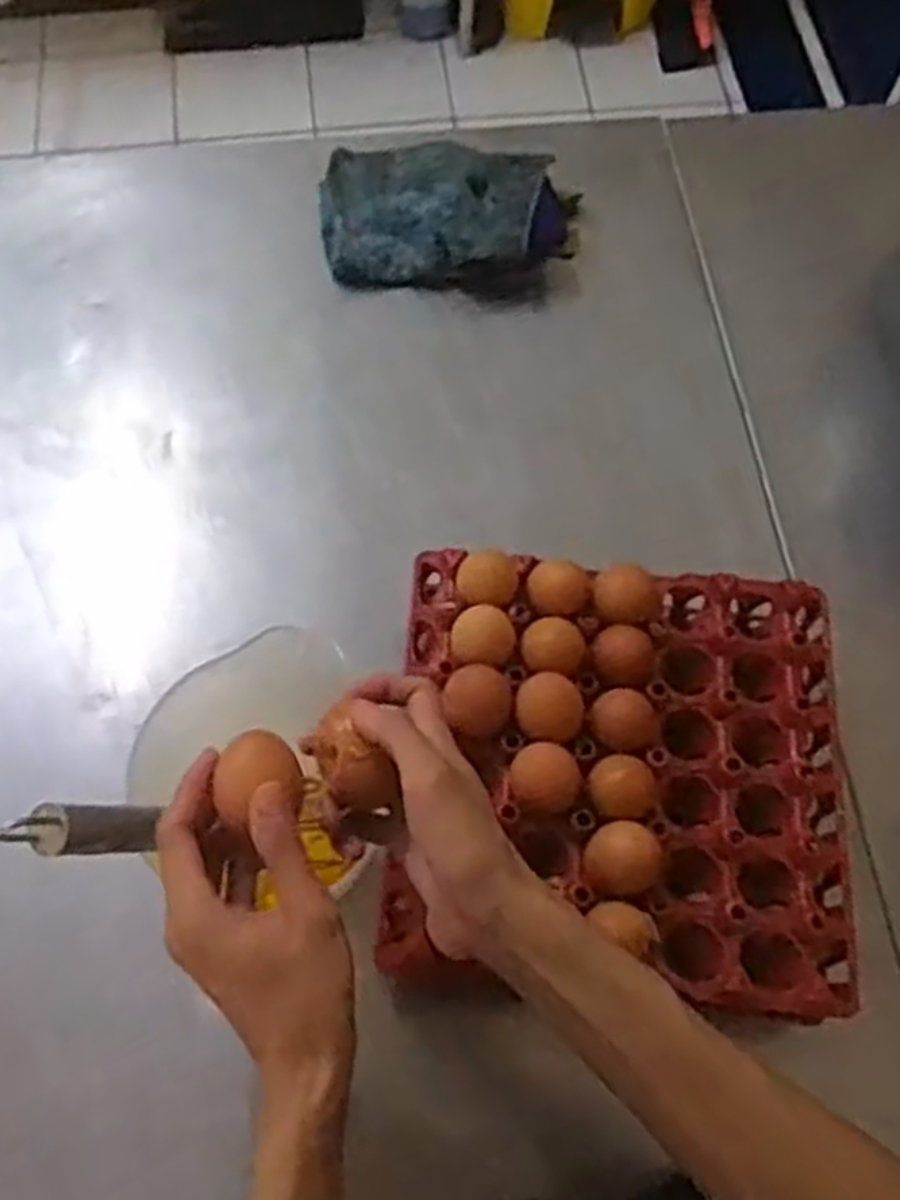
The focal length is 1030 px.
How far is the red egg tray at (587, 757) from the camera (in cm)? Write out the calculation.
Opposite edges: (386, 866), (850, 863)
Actual size ≈ 30.5 cm
Size in the image = sqrt((850 - 386)^2 + (866 - 863)^2) = 464 px
Distance = focal length * actual size / size in the image = 1030 * 30.5 / 464 = 67.7 cm
